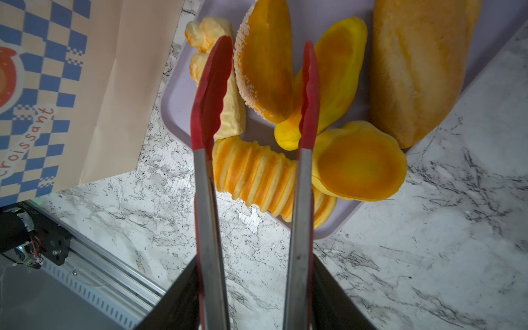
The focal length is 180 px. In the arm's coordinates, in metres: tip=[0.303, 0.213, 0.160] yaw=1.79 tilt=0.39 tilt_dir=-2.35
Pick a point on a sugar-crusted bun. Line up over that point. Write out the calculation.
Sugar-crusted bun: pixel (265, 62)
Spot straight below the gripper: (274, 196)
Gap right in the picture: about -0.006 m
Gap up in the picture: about 0.114 m
Picture right, in the arm's axes = (cos(yaw), sin(yaw)) = (cos(1.79), sin(1.79)) = (-0.217, 0.976)
Picture up, in the arm's axes = (-sin(yaw), cos(yaw)) = (-0.976, -0.217)
Move = gap right * picture right + gap up * picture up = -0.006 * (-0.217, 0.976) + 0.114 * (-0.976, -0.217) = (-0.110, -0.031) m
Target = tip + move = (0.303, 0.213) + (-0.110, -0.031) = (0.193, 0.182) m
Length of the move = sqrt((-0.110)^2 + (-0.031)^2) = 0.114 m
Lined up to begin with (within 0.02 m)? 0.114 >= 0.02, so no
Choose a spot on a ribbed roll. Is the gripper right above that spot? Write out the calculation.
Ribbed roll: pixel (254, 176)
Spot straight below the gripper: (274, 196)
Gap right in the picture: about -0.021 m
Gap up in the picture: about 0.019 m
Picture right, in the arm's axes = (cos(yaw), sin(yaw)) = (cos(1.79), sin(1.79)) = (-0.217, 0.976)
Picture up, in the arm's axes = (-sin(yaw), cos(yaw)) = (-0.976, -0.217)
Move = gap right * picture right + gap up * picture up = -0.021 * (-0.217, 0.976) + 0.019 * (-0.976, -0.217) = (-0.014, -0.025) m
Target = tip + move = (0.303, 0.213) + (-0.014, -0.025) = (0.289, 0.188) m
Length of the move = sqrt((-0.014)^2 + (-0.025)^2) = 0.029 m
Lined up (within 0.02 m)? 0.029 >= 0.02, so no
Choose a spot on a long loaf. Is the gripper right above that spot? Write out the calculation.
Long loaf: pixel (423, 71)
Spot straight below the gripper: (274, 196)
Gap right in the picture: about 0.116 m
Gap up in the picture: about 0.105 m
Picture right, in the arm's axes = (cos(yaw), sin(yaw)) = (cos(1.79), sin(1.79)) = (-0.217, 0.976)
Picture up, in the arm's axes = (-sin(yaw), cos(yaw)) = (-0.976, -0.217)
Move = gap right * picture right + gap up * picture up = 0.116 * (-0.217, 0.976) + 0.105 * (-0.976, -0.217) = (-0.128, 0.090) m
Target = tip + move = (0.303, 0.213) + (-0.128, 0.090) = (0.175, 0.303) m
Length of the move = sqrt((-0.128)^2 + 0.090^2) = 0.156 m
Lined up (within 0.02 m)? 0.156 >= 0.02, so no
